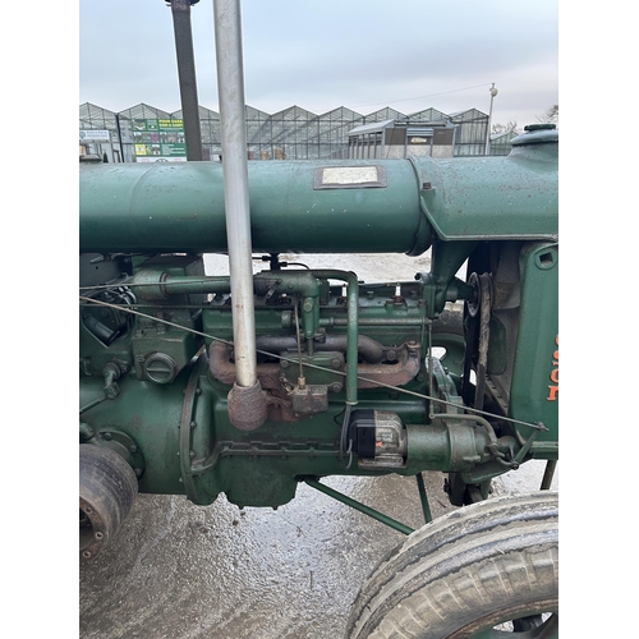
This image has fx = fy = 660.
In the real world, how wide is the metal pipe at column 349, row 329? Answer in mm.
24mm
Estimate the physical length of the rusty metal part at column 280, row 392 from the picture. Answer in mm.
456mm
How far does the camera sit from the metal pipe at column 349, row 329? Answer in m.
1.398m
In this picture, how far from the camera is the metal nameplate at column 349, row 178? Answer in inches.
54.8in
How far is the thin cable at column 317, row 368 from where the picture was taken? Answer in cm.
146.8cm
